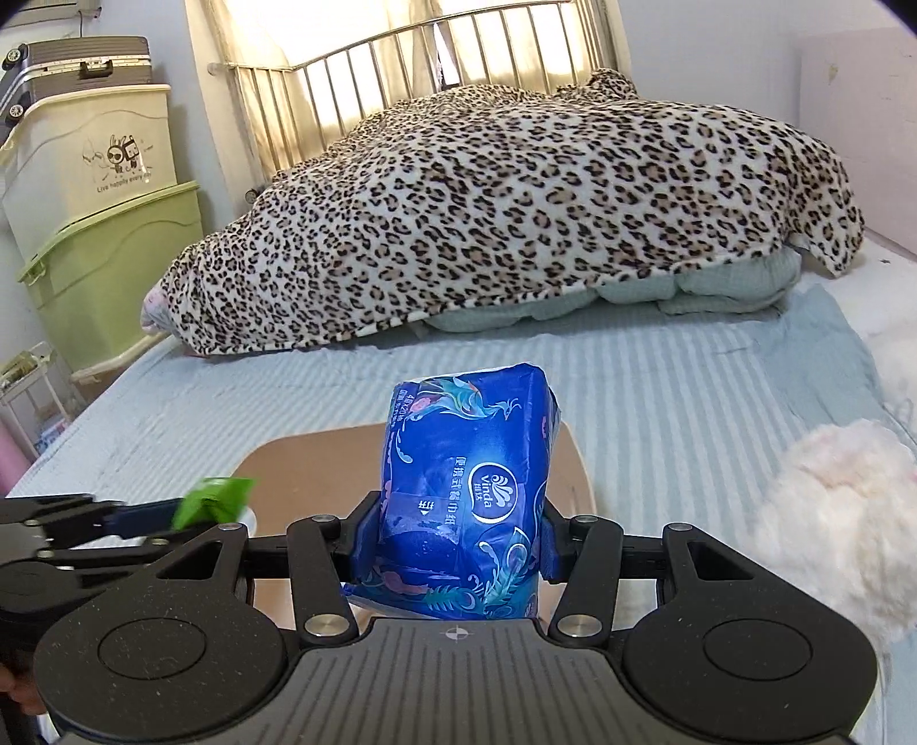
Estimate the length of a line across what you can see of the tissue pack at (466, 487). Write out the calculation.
True size ≈ 4.8 cm
Edge pixels: (382, 478), (544, 497)
Size in the image = √((544 − 382)² + (497 − 478)²) = 163 px
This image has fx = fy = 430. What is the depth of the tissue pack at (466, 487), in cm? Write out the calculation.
Depth = focal length × true size / size in the image = 430 × 4.8 / 163 = 12.7 cm
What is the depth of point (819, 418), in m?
0.380
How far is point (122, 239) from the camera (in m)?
0.934
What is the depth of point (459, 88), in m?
1.193
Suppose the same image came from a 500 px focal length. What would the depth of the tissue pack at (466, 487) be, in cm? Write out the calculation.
Depth = focal length × true size / size in the image = 500 × 4.8 / 163 = 14.7 cm
